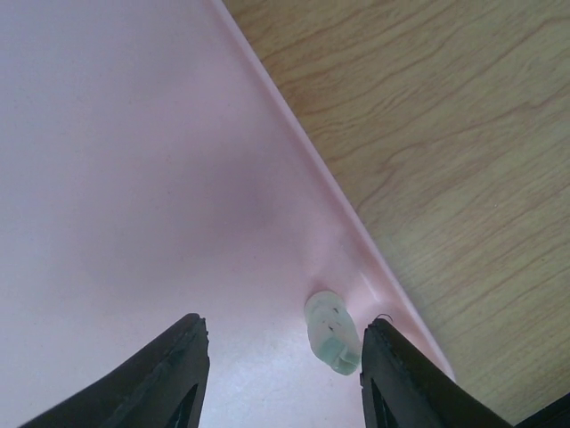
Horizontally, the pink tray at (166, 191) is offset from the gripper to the left.
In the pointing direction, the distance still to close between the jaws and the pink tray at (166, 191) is 50 millimetres.
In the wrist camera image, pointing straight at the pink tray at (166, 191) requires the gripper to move up.
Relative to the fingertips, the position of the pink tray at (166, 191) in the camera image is higher.
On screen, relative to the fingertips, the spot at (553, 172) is higher.
